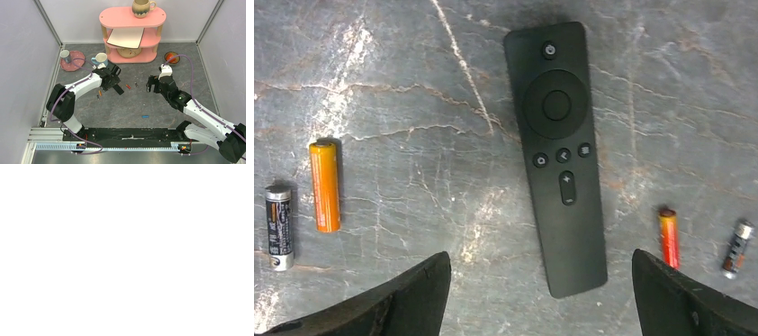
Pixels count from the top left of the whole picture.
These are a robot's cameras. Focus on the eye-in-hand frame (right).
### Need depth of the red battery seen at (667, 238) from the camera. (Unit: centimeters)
approximately 22.7 centimeters

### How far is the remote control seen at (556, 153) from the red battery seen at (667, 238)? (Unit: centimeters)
approximately 9.8 centimeters

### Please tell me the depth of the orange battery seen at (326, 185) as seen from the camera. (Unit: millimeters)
approximately 164 millimeters

